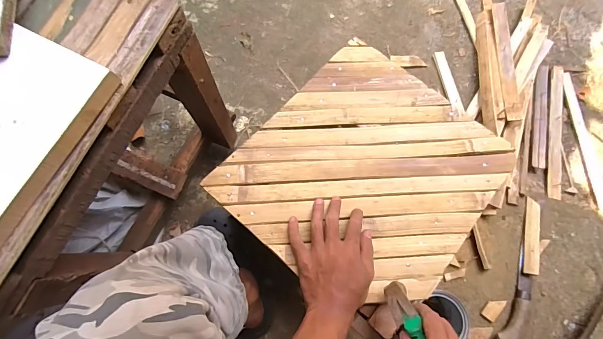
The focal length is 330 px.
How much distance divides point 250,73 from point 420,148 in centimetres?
55.9

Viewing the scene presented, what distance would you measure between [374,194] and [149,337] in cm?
35.9

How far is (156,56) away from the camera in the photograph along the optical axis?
38.0cm

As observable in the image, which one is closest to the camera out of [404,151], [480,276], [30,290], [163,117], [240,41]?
[30,290]

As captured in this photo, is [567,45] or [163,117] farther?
[567,45]

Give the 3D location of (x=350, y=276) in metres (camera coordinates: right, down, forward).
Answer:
(0.062, 0.137, 0.422)

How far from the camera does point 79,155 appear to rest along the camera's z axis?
0.331 meters

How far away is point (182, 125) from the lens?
2.838ft

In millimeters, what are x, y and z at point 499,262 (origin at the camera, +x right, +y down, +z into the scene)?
(463, 216, 771)

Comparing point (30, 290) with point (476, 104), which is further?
point (476, 104)

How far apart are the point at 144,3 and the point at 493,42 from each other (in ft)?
2.903

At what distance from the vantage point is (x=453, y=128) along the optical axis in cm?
54.4

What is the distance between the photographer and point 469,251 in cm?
76.9

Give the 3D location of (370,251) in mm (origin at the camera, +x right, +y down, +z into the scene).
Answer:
(97, 114, 463)

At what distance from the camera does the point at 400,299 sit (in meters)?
0.359

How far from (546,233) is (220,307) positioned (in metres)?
0.801

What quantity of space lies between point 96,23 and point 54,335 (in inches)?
12.48

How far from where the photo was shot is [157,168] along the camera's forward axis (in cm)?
69.7

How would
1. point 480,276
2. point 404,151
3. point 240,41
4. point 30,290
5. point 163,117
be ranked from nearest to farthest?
point 30,290, point 404,151, point 480,276, point 163,117, point 240,41

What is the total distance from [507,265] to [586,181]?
332 mm

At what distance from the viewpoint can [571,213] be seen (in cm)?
81.3

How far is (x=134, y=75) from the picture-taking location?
1.179 ft

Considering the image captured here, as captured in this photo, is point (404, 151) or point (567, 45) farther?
point (567, 45)
